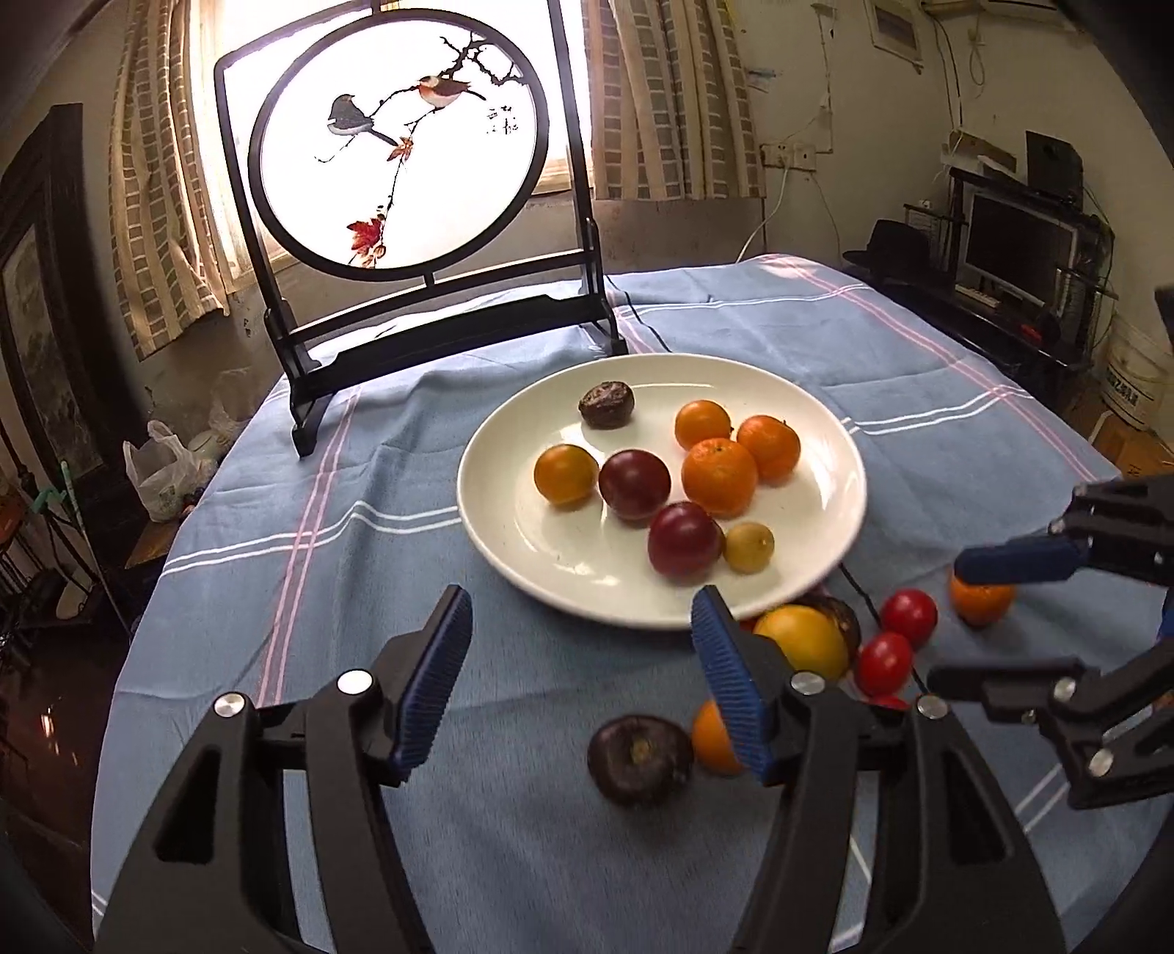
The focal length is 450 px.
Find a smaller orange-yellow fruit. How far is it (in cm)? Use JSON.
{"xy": [565, 473], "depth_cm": 26.5}
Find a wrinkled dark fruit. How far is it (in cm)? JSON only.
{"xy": [607, 404], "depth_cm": 33.1}
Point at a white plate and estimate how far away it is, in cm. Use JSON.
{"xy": [843, 470], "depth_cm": 24.9}
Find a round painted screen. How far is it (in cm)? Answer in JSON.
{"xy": [400, 139], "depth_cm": 31.0}
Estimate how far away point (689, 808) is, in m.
0.144
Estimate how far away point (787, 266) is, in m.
0.653
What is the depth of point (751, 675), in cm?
7.8
